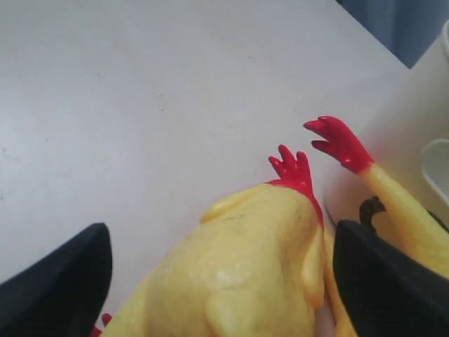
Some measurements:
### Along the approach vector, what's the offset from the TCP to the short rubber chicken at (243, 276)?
The short rubber chicken at (243, 276): 0.5cm.

